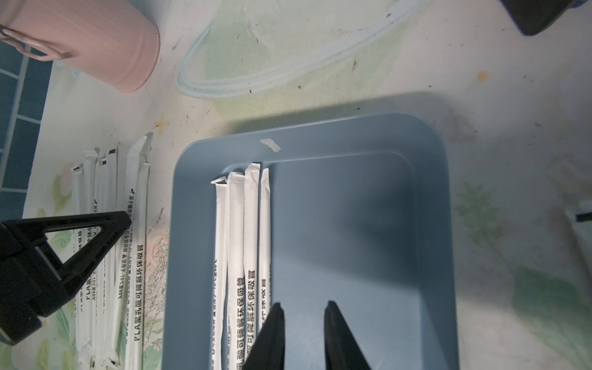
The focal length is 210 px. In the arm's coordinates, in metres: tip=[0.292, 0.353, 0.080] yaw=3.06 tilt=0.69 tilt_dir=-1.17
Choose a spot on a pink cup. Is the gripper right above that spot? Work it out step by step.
Pink cup: pixel (97, 34)
Where the gripper would land: (330, 276)
Error right in the image ~ -0.215 m
Error up in the image ~ 0.206 m
Image right, in the arm's axes = (cos(yaw), sin(yaw)) = (cos(3.06), sin(3.06)) = (-0.997, 0.082)
Image up, in the arm's axes = (-sin(yaw), cos(yaw)) = (-0.082, -0.997)
Move = error right * image right + error up * image up = -0.215 * (-0.997, 0.082) + 0.206 * (-0.082, -0.997) = (0.197, -0.223) m
New position = tip + move = (0.292, 0.353) + (0.197, -0.223) = (0.489, 0.130) m
Length of the move = sqrt(0.197**2 + (-0.223)**2) = 0.298 m
Lined up (within 0.02 m)? 0.298 >= 0.02, so no
